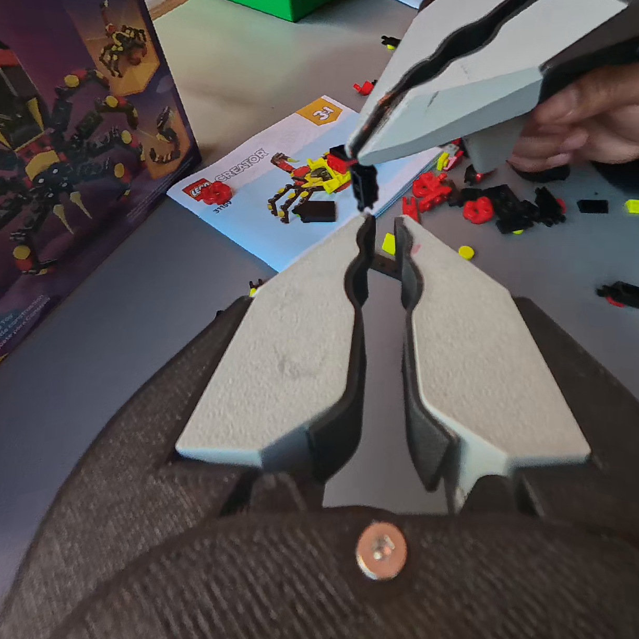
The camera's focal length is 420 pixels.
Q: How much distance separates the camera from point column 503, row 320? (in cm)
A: About 8.5 centimeters.
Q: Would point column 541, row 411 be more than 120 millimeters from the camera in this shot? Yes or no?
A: No.
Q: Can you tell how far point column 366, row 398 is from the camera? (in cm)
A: About 18.3 centimeters.
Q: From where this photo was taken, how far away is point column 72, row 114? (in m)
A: About 0.183 meters.
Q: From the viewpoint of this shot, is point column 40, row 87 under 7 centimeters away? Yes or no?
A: No.
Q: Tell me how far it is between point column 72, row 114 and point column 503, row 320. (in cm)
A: About 19.1 centimeters.
